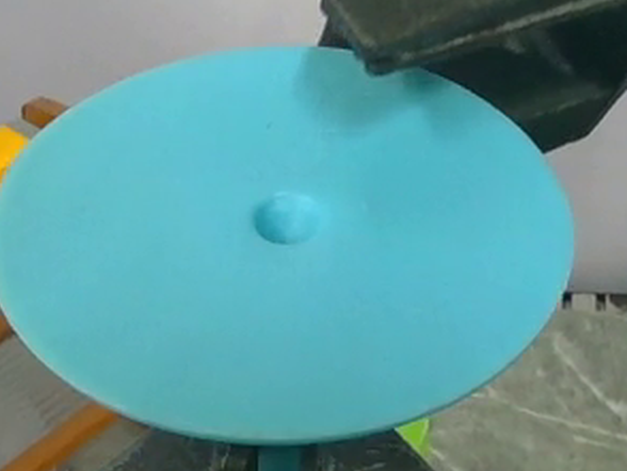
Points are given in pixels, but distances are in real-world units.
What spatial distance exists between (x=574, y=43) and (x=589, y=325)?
0.571 meters

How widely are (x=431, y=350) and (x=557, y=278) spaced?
0.019 metres

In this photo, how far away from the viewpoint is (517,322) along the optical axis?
95mm

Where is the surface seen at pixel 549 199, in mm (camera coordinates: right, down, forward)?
(31, -5, 108)

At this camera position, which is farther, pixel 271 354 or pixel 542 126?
pixel 542 126

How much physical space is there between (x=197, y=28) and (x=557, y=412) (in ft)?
1.409

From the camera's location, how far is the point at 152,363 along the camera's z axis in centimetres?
9.1

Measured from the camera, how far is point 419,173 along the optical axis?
113 millimetres

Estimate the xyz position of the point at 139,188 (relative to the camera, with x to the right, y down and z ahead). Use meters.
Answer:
(-0.023, -0.006, 0.110)

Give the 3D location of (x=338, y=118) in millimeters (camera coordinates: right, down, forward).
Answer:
(4, -17, 121)

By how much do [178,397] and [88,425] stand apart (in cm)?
42.0

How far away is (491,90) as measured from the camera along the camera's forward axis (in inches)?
6.30

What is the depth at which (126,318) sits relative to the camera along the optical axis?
0.313ft

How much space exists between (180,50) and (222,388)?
673 millimetres

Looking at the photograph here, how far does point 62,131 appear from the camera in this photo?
0.386ft

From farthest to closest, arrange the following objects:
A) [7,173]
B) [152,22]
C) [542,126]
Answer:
[152,22] > [542,126] > [7,173]

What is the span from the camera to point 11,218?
0.105 m

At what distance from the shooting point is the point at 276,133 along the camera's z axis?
0.391 feet

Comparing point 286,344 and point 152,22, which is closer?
point 286,344

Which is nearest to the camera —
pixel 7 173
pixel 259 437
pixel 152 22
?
pixel 259 437

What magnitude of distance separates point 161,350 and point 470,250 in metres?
0.039

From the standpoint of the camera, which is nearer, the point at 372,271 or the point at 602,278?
the point at 372,271

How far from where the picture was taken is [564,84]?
0.171 meters
